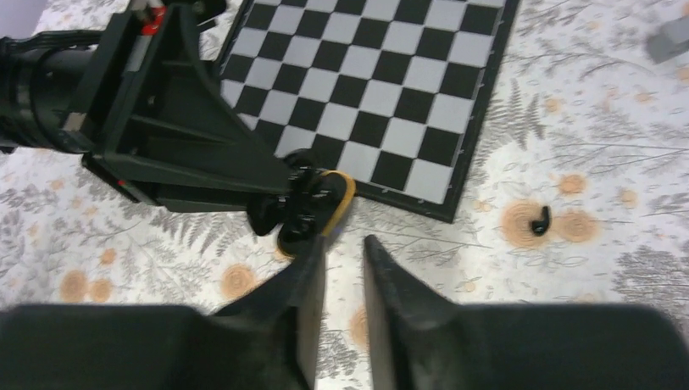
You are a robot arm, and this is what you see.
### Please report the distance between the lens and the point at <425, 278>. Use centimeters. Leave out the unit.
34.2

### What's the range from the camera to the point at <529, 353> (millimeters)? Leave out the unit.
31

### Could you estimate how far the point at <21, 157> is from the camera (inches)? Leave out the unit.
19.9

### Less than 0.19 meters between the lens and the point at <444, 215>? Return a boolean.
false

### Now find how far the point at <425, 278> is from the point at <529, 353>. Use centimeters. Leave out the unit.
32.4

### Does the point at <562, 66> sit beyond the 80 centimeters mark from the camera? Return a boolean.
false

